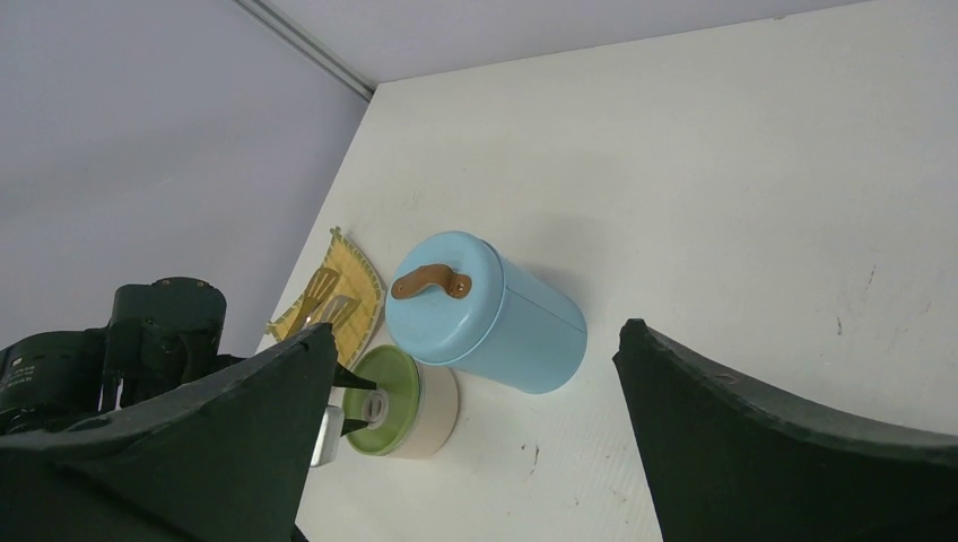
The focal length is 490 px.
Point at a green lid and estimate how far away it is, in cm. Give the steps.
Pixel: (388, 407)
Edges: (381, 346), (381, 454)
Size in pixels = 454 - 346 = 108 px
True size ≈ 11.3 cm
Depth = focal length · true size / size in pixels = 490 · 11.3 / 108 = 51.3 cm
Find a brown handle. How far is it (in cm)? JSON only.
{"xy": [437, 273], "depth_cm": 36.0}
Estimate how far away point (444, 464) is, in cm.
51.6
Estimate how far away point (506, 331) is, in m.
0.37
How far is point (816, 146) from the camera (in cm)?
39.4
